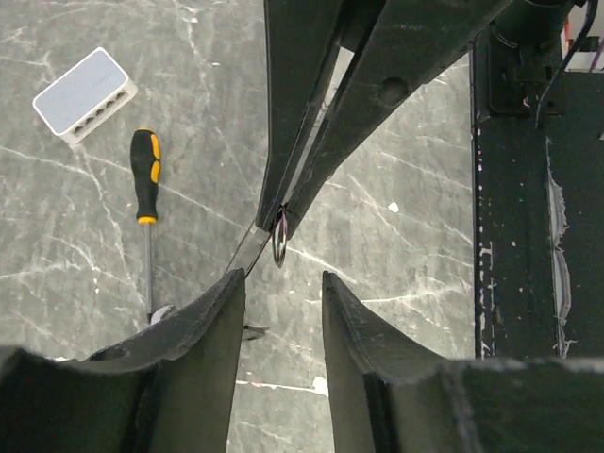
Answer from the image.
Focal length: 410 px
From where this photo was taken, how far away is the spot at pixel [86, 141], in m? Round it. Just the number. 0.46
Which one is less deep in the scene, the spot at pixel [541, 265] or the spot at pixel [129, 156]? spot at pixel [541, 265]
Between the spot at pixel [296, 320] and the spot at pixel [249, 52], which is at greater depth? spot at pixel [249, 52]
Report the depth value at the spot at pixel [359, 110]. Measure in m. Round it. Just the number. 0.11
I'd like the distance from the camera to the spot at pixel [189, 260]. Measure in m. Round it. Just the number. 0.40
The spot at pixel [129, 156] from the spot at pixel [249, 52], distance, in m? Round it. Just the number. 0.18
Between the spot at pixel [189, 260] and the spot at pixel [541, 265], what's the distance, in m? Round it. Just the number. 0.32
